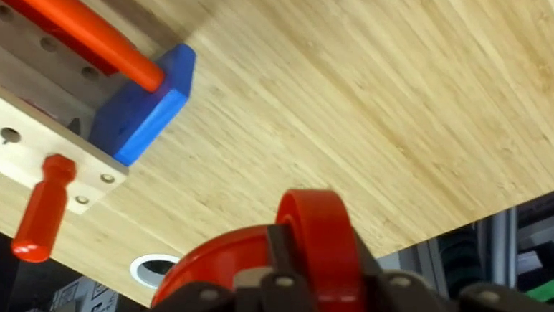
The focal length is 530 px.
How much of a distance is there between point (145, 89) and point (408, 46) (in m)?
0.214

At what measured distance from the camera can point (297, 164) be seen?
547 mm

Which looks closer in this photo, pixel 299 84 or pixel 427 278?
pixel 299 84

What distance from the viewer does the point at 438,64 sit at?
0.459 meters

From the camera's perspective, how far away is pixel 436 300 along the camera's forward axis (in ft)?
0.411

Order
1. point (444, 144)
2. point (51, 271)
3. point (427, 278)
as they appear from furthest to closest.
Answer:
1. point (51, 271)
2. point (427, 278)
3. point (444, 144)

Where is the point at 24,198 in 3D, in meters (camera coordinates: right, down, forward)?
(-0.307, 0.051, 0.610)

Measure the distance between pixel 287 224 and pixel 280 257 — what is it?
0.065ft

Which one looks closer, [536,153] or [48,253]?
[48,253]

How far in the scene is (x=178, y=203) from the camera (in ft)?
1.949

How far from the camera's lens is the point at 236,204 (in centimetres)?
59.4

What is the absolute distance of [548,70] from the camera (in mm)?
463

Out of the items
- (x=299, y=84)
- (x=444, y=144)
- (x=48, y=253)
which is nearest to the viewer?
(x=48, y=253)

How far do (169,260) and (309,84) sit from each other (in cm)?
33.3

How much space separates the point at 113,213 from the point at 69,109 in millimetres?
216

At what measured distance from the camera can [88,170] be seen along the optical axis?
0.378m

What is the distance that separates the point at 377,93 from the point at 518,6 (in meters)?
0.121

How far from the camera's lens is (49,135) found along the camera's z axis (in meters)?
0.353

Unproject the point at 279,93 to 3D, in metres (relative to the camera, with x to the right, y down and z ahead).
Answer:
(0.001, -0.056, 0.481)

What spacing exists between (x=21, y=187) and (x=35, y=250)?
1.045ft

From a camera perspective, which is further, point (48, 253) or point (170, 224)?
point (170, 224)

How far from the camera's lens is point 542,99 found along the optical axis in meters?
0.484

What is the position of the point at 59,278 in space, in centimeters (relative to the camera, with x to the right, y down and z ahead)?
(-108.4, 60.9, 248.6)
